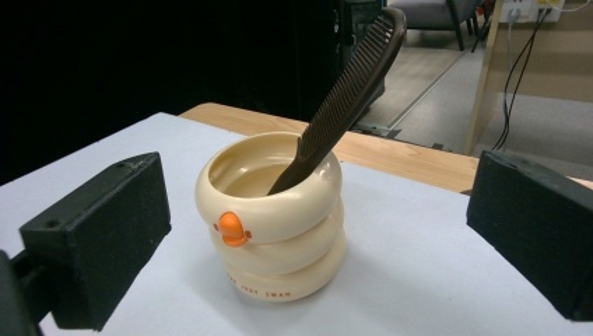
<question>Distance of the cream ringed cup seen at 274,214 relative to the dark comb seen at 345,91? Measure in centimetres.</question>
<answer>It's about 8.3 centimetres.</answer>
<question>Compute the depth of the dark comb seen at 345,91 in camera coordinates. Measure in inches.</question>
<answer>That's 7.1 inches.</answer>
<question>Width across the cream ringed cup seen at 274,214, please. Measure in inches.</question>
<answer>3.7 inches wide.</answer>
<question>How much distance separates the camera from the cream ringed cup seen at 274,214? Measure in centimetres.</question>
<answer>17.7 centimetres.</answer>
